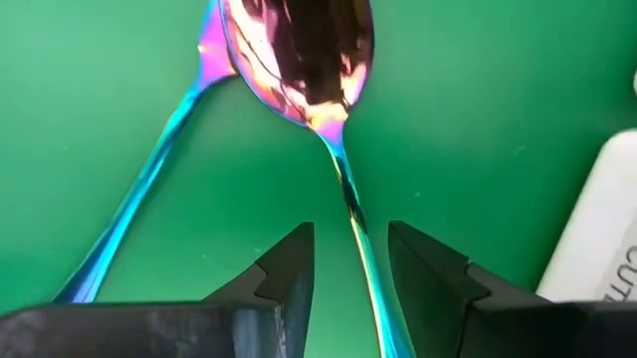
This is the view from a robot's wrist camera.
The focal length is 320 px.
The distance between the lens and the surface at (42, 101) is 115 mm.
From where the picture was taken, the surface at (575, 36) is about 120 mm away.
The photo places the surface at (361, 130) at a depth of 124 mm.
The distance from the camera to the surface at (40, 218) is 125 mm.
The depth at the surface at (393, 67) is 119 mm.
